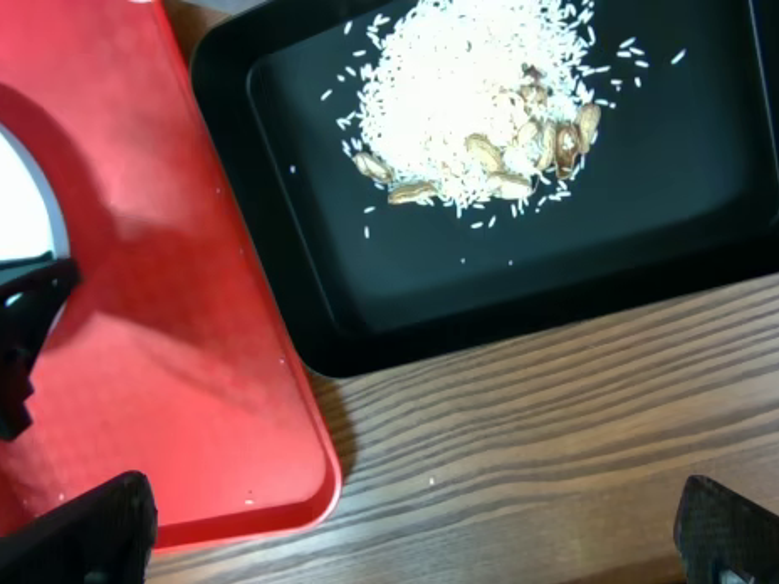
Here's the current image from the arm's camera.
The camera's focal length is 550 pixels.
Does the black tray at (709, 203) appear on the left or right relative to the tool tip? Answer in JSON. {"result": "right"}
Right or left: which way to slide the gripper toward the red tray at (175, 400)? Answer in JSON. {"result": "left"}
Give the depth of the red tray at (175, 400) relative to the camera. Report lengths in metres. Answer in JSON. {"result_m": 0.367}
